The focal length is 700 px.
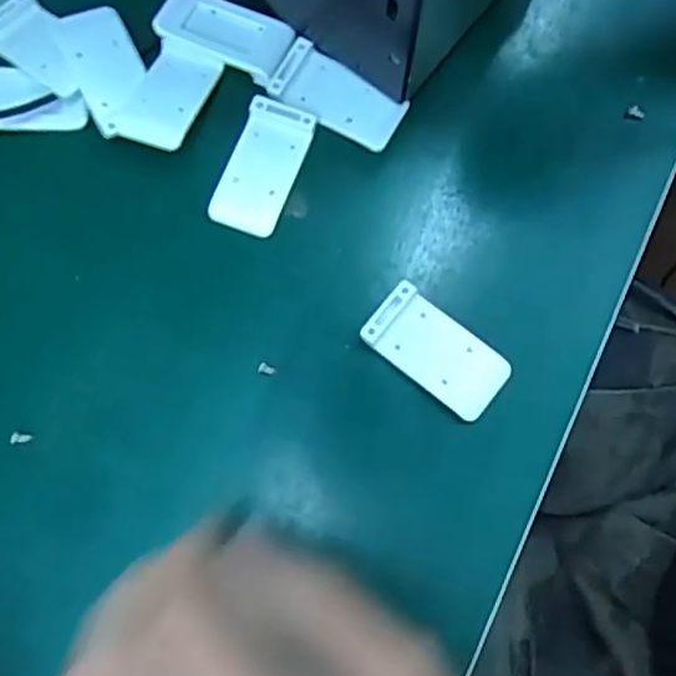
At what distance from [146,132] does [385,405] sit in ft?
0.48

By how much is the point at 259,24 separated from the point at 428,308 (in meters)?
0.14

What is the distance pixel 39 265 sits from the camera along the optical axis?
0.28 metres

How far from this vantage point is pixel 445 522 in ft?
0.91

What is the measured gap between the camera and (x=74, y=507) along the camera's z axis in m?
0.27

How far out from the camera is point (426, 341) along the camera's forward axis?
0.896 ft

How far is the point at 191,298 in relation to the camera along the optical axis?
0.28 metres

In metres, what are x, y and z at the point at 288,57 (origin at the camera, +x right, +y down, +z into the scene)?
(-0.021, -0.118, 0.292)

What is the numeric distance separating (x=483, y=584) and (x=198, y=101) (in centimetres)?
22.2

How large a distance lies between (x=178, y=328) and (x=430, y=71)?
0.15 m

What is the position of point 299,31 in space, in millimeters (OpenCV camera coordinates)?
(-16, -131, 295)

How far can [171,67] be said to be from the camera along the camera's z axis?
0.971ft

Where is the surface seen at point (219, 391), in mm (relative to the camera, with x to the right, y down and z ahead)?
(-47, 21, 281)

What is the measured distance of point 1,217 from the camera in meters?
0.29

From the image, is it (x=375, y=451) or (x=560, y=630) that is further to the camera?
(x=560, y=630)

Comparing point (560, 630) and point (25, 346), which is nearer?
point (25, 346)

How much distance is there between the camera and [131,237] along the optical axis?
28.3cm

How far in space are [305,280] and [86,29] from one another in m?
0.14

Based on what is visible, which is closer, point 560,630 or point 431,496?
point 431,496

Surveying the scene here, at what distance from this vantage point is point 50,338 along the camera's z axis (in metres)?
0.28

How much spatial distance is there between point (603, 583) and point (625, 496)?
0.155ft
